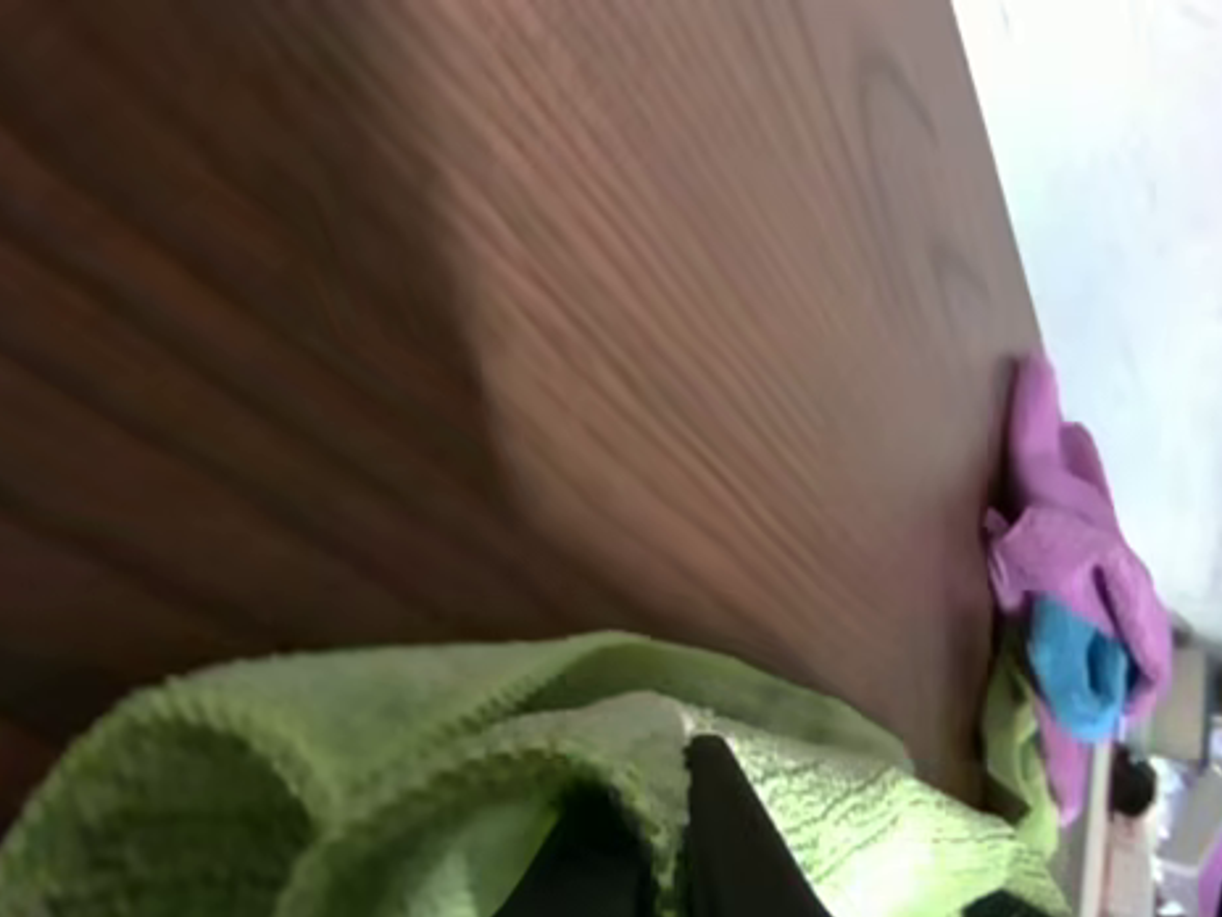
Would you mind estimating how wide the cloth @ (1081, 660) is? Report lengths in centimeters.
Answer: 6.5 centimeters
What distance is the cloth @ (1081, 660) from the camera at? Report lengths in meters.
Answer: 0.470 meters
